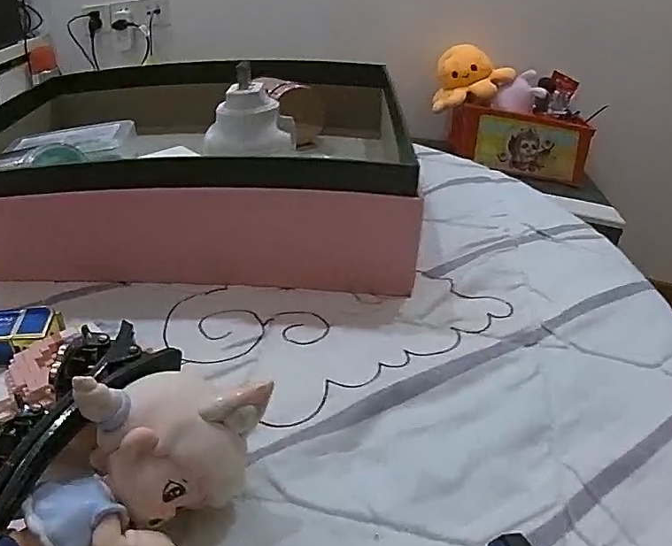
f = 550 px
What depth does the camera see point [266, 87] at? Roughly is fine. approximately 36 cm
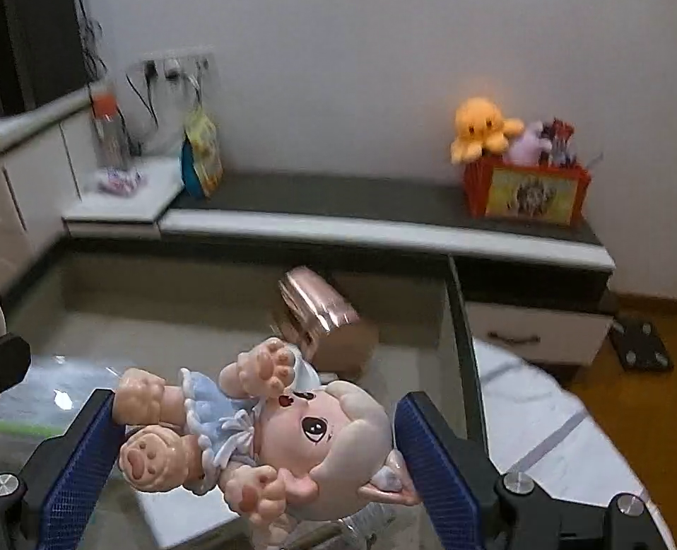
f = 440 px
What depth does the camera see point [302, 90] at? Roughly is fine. approximately 112 cm
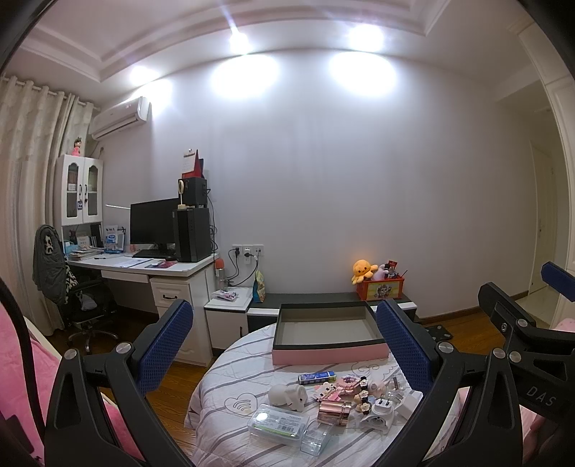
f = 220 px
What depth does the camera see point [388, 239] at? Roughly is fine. approximately 155 cm
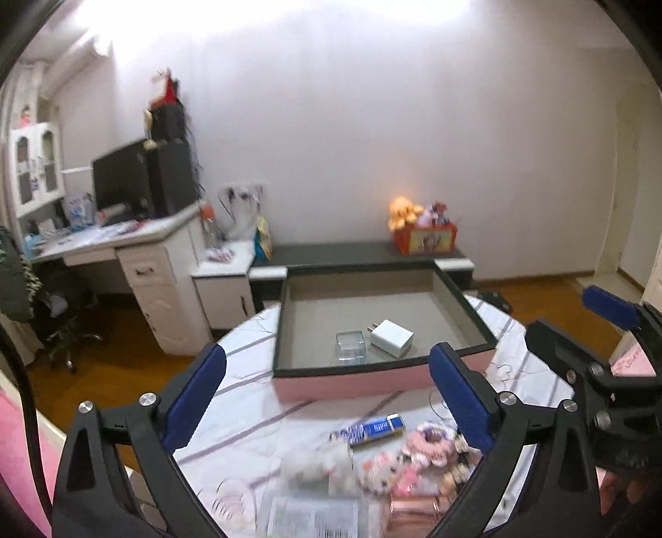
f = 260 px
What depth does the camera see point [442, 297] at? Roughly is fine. approximately 41 cm
